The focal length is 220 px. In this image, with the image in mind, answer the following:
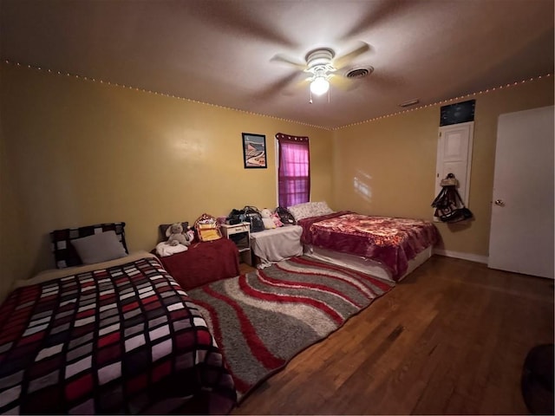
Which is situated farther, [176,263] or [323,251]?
[323,251]

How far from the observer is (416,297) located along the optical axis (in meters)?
2.15

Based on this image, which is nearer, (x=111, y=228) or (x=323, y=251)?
(x=111, y=228)

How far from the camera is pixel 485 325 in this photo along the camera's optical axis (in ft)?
4.58

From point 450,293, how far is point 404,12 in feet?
7.43

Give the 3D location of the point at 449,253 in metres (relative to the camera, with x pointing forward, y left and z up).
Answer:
(3.23, -2.49, -0.66)

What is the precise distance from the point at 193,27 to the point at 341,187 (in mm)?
3688

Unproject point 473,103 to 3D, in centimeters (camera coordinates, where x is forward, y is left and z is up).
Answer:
(286, -252, 134)

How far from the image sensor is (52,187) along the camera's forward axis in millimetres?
2113

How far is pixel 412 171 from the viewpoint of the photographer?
11.6 feet

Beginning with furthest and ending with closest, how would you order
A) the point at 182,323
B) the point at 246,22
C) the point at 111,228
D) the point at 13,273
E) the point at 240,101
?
the point at 240,101
the point at 111,228
the point at 13,273
the point at 246,22
the point at 182,323

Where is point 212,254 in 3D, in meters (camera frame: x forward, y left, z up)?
(2.58, 0.75, -0.54)

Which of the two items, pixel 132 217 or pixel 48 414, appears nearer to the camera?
pixel 48 414

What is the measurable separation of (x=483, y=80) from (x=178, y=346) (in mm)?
3660

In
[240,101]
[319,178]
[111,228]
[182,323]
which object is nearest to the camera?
[182,323]

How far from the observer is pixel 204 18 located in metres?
1.46

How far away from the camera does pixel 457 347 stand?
1.41 m

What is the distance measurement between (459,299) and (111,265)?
302 centimetres

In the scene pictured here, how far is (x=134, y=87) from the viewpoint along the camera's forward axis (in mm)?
2445

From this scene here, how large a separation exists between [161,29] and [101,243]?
1911 millimetres

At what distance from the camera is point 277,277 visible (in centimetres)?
268

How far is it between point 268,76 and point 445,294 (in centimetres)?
269

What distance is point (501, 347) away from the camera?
852mm
